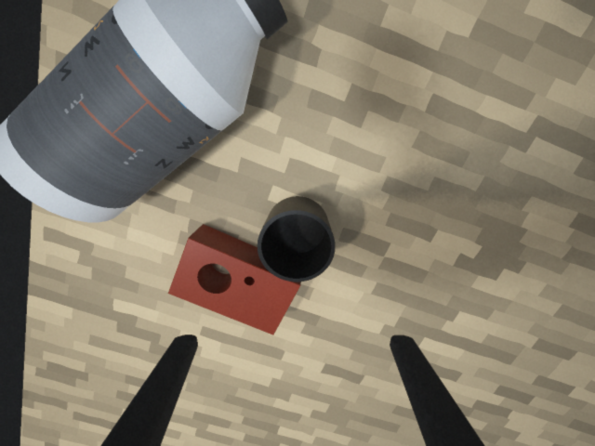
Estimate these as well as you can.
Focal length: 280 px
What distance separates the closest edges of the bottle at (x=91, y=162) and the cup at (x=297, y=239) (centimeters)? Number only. 6
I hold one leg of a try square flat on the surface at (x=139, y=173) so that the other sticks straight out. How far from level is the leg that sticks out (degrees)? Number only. 33
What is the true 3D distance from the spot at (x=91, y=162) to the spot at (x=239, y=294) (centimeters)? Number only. 12
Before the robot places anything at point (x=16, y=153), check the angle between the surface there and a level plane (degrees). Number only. 14
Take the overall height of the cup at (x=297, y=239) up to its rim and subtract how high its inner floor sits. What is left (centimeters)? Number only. 4
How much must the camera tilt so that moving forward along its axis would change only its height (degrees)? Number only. 19
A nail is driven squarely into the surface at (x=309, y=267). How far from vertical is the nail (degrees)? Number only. 89
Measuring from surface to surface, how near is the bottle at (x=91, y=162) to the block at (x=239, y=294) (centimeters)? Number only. 4
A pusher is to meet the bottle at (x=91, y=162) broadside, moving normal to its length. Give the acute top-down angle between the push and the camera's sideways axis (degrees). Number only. 50
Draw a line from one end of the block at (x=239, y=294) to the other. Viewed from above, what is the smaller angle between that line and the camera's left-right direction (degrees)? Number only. 25
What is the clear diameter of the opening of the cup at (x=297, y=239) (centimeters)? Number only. 4
